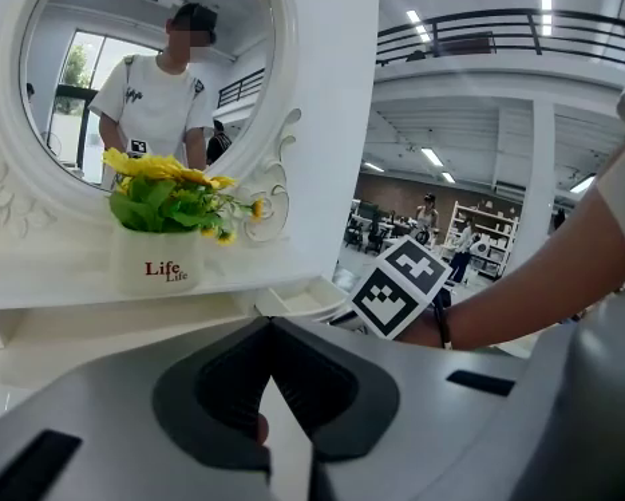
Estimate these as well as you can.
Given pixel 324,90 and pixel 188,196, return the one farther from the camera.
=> pixel 324,90
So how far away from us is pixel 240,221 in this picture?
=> approx. 382 mm
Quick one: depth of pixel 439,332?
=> approx. 204 mm
